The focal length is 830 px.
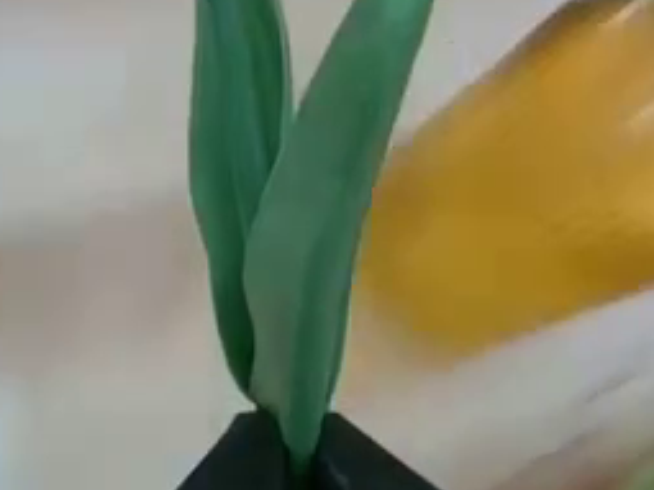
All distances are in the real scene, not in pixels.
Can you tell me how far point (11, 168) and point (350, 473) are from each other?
15.2 cm

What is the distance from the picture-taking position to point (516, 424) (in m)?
0.251

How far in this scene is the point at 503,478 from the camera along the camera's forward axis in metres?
0.242

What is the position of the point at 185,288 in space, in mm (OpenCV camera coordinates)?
(-37, 12, 216)

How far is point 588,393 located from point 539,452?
1.17 inches

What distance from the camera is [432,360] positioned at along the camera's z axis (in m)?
0.244

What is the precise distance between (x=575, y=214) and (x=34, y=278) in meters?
0.124

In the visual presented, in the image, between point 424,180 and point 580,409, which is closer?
point 424,180

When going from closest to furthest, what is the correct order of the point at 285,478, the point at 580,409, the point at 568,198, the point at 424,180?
the point at 285,478 → the point at 568,198 → the point at 424,180 → the point at 580,409

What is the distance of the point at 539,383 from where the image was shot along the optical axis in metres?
0.261

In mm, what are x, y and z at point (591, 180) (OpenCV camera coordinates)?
(51, -12, 171)

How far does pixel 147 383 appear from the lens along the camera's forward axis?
20.1cm

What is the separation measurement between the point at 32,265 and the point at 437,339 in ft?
0.362

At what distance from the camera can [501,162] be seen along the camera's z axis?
180 mm

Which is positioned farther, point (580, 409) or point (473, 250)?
point (580, 409)

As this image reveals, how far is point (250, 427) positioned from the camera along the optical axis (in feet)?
0.322

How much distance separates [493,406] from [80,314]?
0.407ft

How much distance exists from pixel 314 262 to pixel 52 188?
0.131 meters

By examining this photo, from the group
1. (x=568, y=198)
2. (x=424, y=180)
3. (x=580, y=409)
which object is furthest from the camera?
(x=580, y=409)

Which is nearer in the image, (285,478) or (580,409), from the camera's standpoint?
(285,478)

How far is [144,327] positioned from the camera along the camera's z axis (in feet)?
0.677

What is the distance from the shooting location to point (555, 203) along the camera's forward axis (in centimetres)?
17.5

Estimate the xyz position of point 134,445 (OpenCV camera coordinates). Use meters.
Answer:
(-0.047, 0.048, 0.194)
